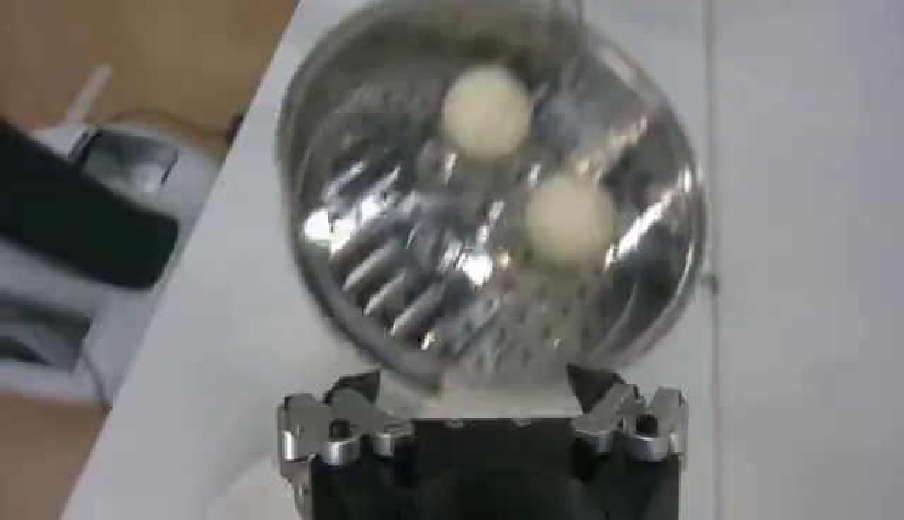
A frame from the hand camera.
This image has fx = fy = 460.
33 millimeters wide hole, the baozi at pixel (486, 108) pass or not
no

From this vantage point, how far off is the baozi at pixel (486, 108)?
Roughly 35.3 centimeters from the viewpoint.

